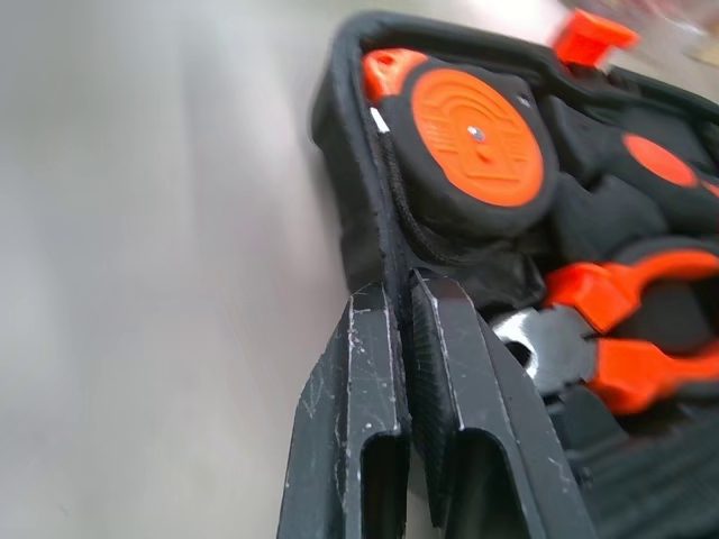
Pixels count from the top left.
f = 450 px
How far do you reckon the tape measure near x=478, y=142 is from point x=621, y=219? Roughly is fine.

Approximately 2 inches.

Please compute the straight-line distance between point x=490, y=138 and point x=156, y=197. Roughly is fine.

Approximately 3 inches.

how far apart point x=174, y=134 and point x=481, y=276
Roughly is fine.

Approximately 3 inches.

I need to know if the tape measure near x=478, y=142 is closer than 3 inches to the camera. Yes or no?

No.

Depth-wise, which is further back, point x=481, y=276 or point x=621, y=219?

Point x=621, y=219.

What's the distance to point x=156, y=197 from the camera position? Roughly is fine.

Approximately 4 inches.

